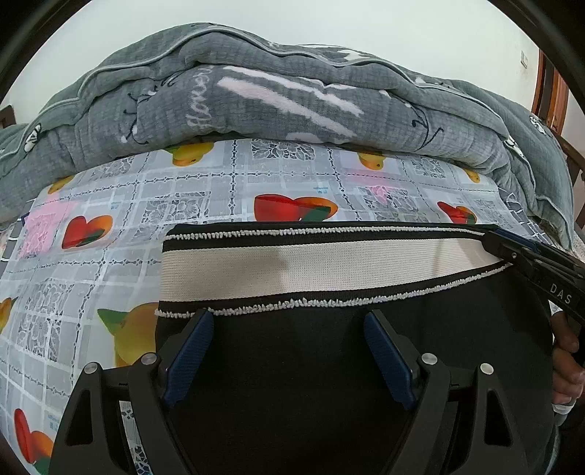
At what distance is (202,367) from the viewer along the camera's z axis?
0.307 ft

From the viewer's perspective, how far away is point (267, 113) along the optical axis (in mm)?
224

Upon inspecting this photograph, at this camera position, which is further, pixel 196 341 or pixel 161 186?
pixel 161 186

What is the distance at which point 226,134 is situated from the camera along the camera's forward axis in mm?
260

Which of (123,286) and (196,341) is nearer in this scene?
(196,341)

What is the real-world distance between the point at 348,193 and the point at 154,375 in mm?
244

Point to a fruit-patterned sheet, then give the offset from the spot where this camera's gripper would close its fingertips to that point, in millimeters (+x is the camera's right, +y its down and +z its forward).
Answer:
(109, 204), offset (-214, -93, 71)

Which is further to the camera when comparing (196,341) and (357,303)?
(357,303)

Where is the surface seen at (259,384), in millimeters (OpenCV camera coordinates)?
(-13, 61, 91)

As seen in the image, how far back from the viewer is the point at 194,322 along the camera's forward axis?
0.091 metres

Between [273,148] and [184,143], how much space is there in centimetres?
12.0

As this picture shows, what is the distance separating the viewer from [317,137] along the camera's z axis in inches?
10.16

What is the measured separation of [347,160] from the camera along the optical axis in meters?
0.276

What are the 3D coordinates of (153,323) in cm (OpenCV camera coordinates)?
(-8.6, 4.5, 12.0)

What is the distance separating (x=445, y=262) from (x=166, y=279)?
176mm

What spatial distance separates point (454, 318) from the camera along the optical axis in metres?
0.110

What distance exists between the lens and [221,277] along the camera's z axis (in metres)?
0.114

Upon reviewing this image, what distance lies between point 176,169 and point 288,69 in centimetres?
19.0

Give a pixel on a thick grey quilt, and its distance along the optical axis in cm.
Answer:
(274,98), 21.3 cm
